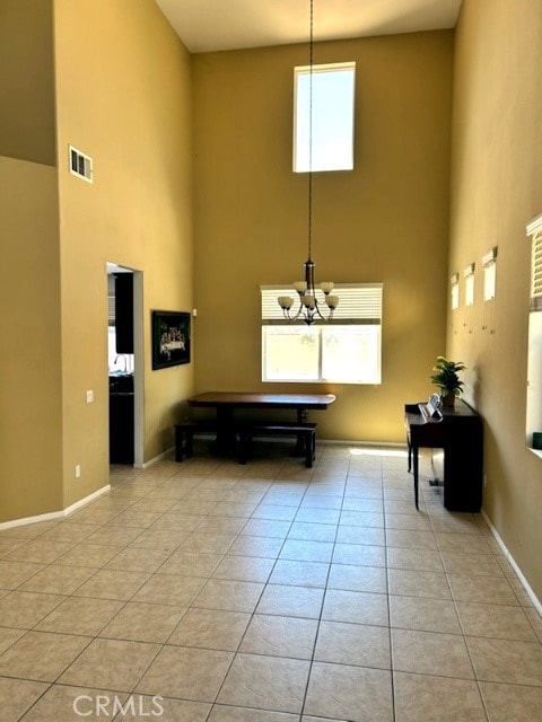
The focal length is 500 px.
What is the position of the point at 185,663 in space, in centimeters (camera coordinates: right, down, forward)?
(-42, 151, 248)

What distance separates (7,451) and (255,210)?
4.81 m

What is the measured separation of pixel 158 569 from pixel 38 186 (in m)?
3.29

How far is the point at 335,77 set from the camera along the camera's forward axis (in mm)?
7195

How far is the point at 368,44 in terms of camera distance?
23.0 feet

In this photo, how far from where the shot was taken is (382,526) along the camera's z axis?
14.1 ft

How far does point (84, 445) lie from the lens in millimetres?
4816

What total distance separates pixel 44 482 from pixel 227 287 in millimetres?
4080

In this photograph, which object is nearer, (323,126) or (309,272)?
(309,272)

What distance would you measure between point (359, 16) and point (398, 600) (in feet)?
22.8

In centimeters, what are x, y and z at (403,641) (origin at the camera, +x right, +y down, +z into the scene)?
(71, 151, 267)

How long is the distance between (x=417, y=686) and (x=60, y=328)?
3.76 metres

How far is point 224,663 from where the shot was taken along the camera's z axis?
2475 millimetres

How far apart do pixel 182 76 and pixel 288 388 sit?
4.79 metres

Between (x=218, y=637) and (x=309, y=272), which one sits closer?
(x=218, y=637)

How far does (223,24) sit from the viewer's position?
674cm

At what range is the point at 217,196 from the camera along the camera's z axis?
752 centimetres

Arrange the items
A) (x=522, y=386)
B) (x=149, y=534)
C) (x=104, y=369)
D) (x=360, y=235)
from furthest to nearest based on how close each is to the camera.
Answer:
(x=360, y=235) → (x=104, y=369) → (x=149, y=534) → (x=522, y=386)

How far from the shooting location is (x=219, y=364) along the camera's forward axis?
766cm

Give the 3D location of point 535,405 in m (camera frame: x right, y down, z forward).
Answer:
(1.67, 0.28, 3.14)

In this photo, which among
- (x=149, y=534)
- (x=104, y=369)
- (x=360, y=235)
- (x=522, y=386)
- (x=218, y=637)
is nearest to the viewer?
(x=218, y=637)

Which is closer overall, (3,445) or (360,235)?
(3,445)

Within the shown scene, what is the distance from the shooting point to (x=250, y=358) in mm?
7562
